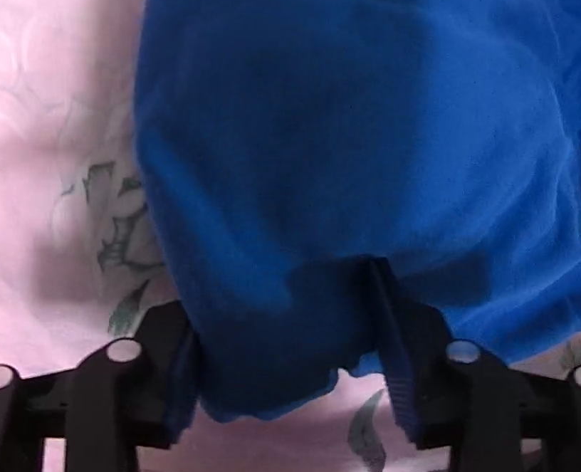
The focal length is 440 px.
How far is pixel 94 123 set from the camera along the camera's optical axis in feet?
0.402

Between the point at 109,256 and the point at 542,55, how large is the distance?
0.157m

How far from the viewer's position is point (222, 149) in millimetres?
102

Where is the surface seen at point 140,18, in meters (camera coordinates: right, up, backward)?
(-0.049, 0.069, -0.123)

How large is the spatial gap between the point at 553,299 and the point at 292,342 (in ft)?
0.319

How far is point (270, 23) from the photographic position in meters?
0.097

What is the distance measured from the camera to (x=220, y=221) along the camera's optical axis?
10.3 cm

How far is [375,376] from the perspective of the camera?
0.497 feet

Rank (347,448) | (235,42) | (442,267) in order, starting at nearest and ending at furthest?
1. (235,42)
2. (442,267)
3. (347,448)

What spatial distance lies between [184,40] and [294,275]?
0.066 m

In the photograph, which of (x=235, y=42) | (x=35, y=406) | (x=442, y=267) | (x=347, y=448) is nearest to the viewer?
(x=35, y=406)

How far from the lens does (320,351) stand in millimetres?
110

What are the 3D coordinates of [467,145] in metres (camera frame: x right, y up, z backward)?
(0.047, 0.023, -0.107)

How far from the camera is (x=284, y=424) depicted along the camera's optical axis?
0.468 ft

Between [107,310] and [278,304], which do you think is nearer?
[278,304]

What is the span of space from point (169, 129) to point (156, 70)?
1.8 centimetres

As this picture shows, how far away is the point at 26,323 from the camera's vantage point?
0.121 metres

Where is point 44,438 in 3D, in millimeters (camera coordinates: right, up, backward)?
(-50, -44, -73)

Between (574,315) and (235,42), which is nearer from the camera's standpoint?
(235,42)

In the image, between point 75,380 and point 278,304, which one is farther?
point 278,304

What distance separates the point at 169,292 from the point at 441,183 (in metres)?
0.086

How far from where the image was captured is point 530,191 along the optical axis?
0.120 m
